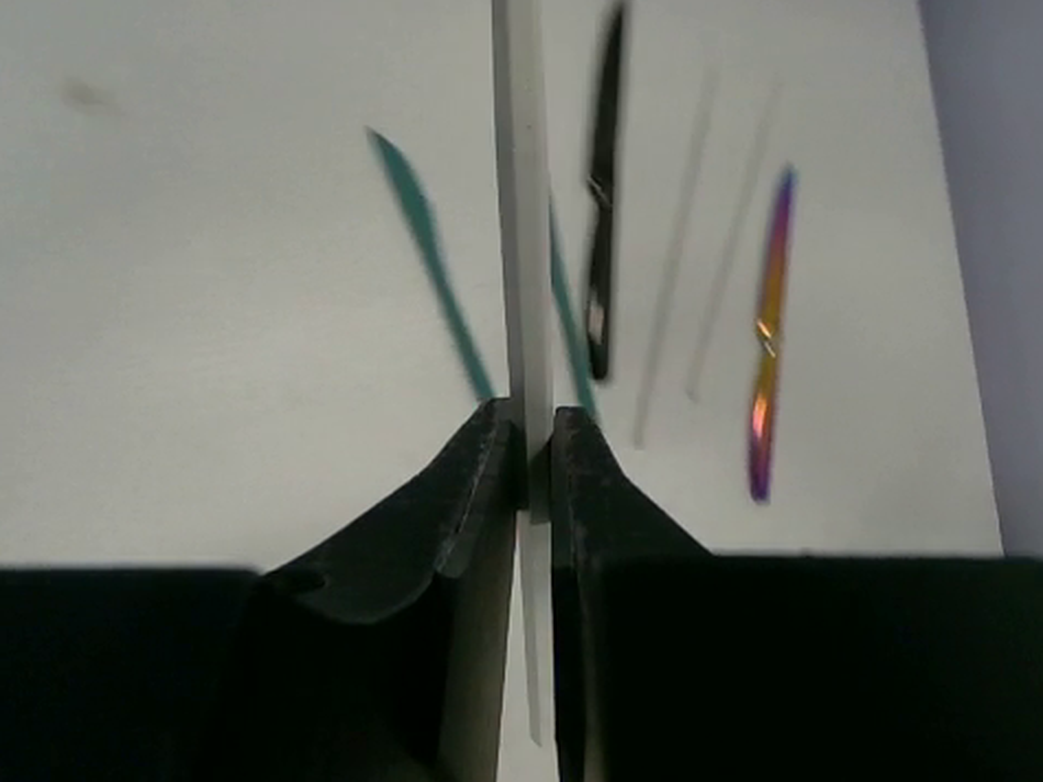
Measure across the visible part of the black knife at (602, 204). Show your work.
True size ≈ 20.8 cm
Endpoints: (594, 378), (613, 1)
Size in the image = sqrt((613 - 594)^2 + (378 - 1)^2) = 377 px
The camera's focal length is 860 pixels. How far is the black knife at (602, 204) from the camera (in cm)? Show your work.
Distance from the camera = focal length * true size / size in the image = 860 * 20.8 / 377 = 47.4 cm
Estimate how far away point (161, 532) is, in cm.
30.8
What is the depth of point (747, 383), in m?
0.518
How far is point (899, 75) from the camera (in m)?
0.661
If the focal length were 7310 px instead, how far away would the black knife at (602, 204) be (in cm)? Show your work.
Distance from the camera = focal length * true size / size in the image = 7310 * 20.8 / 377 = 403.3 cm
